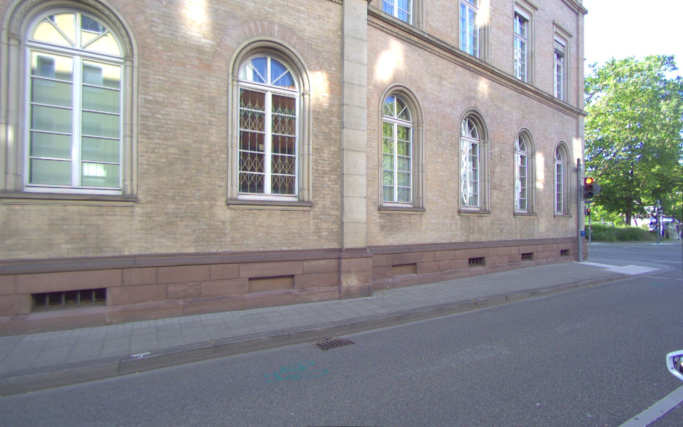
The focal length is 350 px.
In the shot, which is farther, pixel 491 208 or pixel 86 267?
pixel 491 208

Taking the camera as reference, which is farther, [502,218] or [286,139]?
[502,218]

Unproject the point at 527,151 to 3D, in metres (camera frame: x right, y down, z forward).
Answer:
(6.49, -2.21, 12.43)

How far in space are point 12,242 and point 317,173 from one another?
180 inches

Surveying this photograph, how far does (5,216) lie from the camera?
4624 millimetres

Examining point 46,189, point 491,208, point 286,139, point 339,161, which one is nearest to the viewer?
point 46,189

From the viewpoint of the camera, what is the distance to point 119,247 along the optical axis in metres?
5.21

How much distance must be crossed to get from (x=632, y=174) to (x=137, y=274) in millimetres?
43541

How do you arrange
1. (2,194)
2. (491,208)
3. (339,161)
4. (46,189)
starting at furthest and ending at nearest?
(491,208), (339,161), (46,189), (2,194)

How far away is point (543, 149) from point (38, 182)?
14.2 meters

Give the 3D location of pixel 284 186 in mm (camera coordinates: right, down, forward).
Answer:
(-1422, -682, 8331)

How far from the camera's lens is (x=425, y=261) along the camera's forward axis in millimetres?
8702

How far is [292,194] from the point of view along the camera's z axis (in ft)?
22.1

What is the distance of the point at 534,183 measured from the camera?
1248 centimetres

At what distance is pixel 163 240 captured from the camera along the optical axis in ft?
17.9

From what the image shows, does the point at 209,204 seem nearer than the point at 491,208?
Yes

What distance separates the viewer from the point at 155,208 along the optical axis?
5.44 m

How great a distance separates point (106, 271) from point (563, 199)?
15.4 m

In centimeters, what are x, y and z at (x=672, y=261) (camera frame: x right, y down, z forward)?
(1315, 172, 1401)

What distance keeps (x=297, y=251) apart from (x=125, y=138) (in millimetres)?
3248

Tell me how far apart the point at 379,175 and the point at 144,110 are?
5035 mm

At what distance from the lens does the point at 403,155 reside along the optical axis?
894 centimetres

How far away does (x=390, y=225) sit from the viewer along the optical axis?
8.10m
